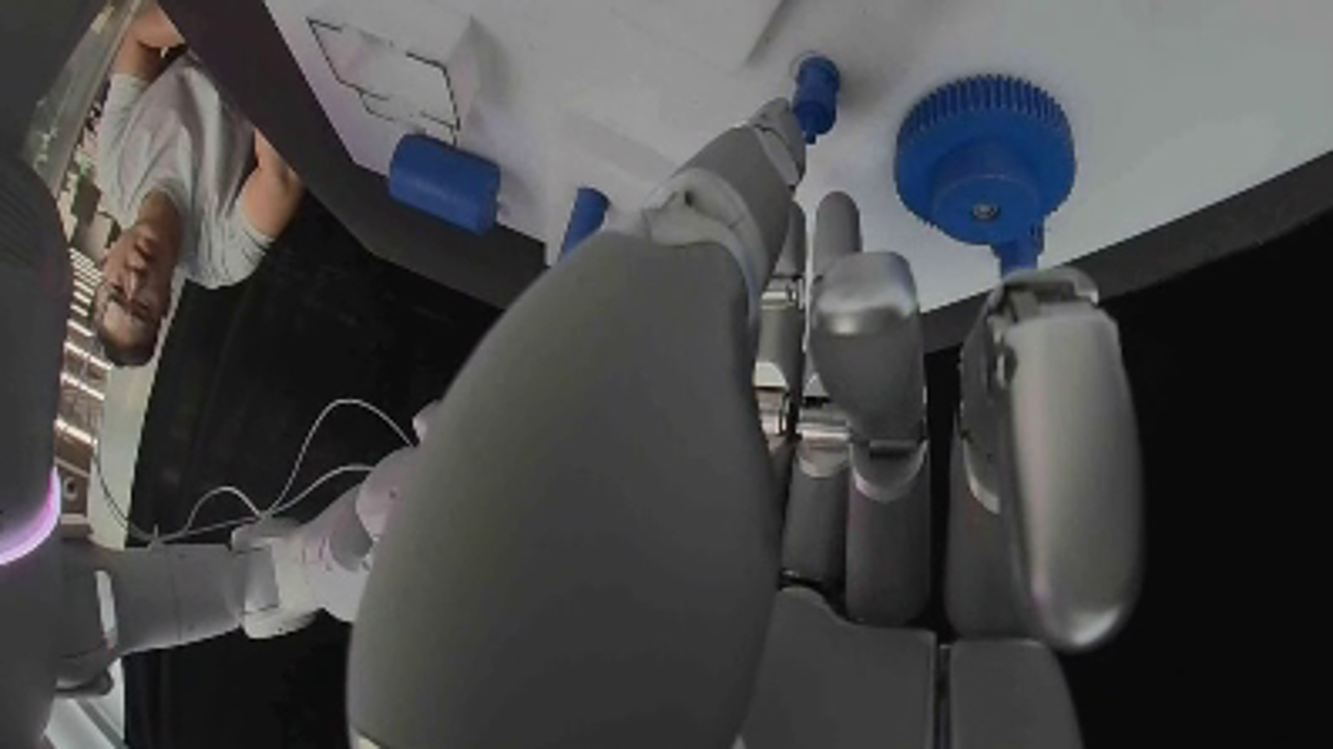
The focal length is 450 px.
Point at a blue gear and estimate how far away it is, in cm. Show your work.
Pixel: (968, 159)
Opposite edges: (944, 234), (1030, 86)
Span in pixels = √((1030 - 944)² + (234 - 86)²) = 171 px
Actual span ≈ 4.5 cm
Depth = focal length · actual span / span in pixels = 450 · 4.5 / 171 = 11.8 cm
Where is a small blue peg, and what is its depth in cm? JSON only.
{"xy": [817, 92], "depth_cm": 11.7}
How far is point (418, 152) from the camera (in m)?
0.21
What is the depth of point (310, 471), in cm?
99.3
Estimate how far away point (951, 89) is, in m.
0.11
